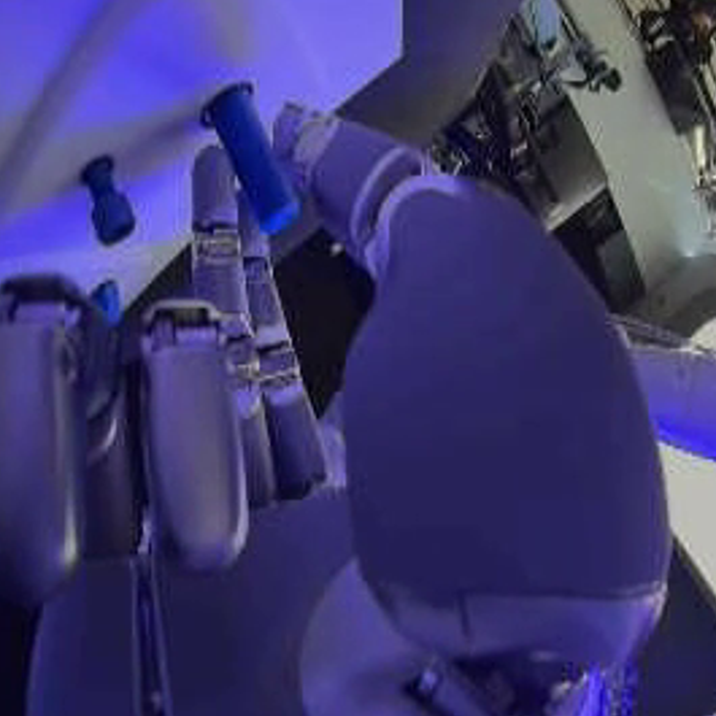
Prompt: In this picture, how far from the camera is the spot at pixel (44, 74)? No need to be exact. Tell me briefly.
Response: Somewhere near 52 mm.

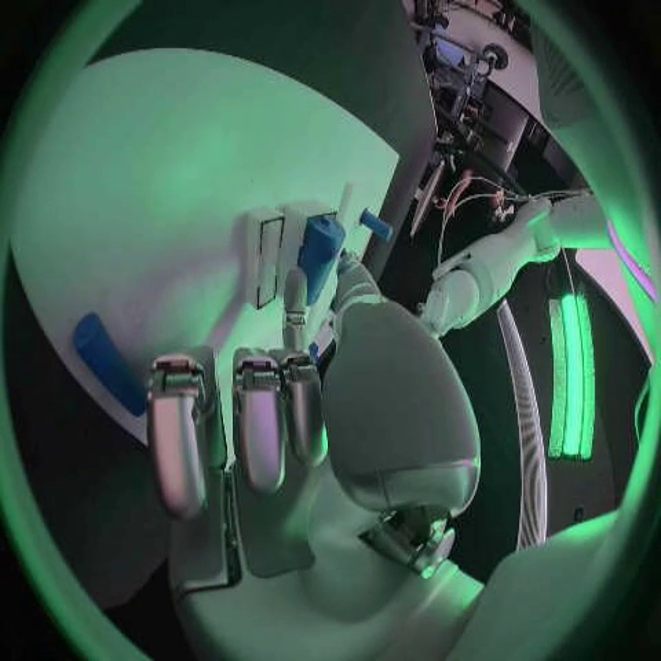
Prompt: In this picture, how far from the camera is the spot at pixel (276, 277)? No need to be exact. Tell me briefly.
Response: Somewhere near 129 mm.

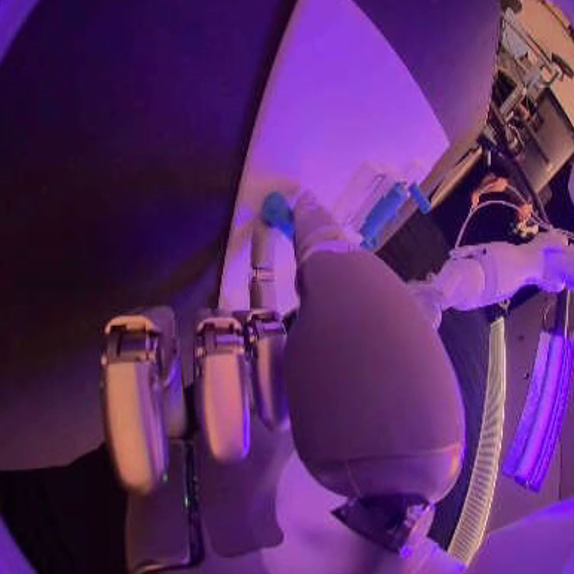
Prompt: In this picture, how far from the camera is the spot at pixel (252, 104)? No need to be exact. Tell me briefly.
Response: Somewhere near 70 mm.

